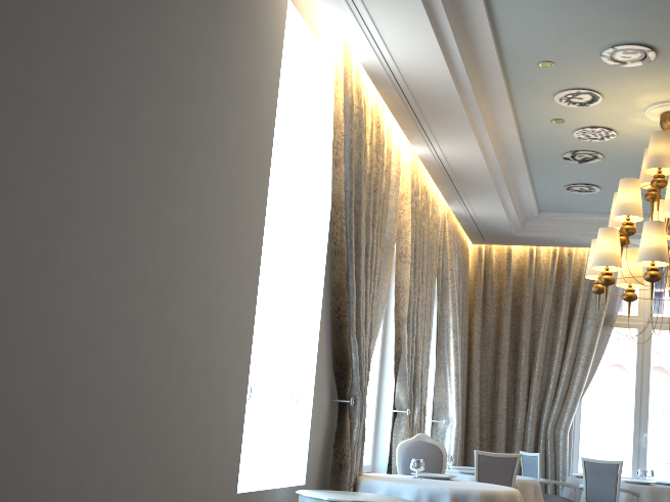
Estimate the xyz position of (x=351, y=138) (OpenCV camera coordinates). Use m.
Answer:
(0.13, -0.90, 7.32)

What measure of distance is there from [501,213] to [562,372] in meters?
2.72

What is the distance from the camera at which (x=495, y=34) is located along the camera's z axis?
278 inches

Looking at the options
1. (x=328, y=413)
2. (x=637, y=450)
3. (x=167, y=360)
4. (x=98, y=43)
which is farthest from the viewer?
(x=637, y=450)

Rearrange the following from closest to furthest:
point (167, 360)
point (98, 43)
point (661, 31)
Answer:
point (98, 43) → point (167, 360) → point (661, 31)

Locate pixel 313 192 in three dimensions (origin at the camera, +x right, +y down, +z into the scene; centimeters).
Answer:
(-17, -47, 738)

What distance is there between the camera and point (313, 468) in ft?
23.3

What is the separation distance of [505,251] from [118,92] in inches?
387

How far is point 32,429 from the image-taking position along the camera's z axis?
11.8 ft

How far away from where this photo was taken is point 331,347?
24.5 ft

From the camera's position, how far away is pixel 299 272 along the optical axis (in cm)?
727

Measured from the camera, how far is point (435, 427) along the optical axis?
1197 cm

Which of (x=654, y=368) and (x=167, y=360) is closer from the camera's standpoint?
(x=167, y=360)

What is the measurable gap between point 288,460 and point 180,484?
7.21 feet

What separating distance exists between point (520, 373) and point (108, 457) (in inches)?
371

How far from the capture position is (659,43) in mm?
6913

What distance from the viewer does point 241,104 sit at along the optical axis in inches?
217

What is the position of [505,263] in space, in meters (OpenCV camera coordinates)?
(2.51, 0.18, 13.26)

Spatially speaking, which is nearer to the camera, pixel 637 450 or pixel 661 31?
pixel 661 31

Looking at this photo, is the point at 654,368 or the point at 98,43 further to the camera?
the point at 654,368

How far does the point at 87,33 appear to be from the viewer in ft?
12.9

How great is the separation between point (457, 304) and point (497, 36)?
522cm

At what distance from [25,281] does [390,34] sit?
3.86m
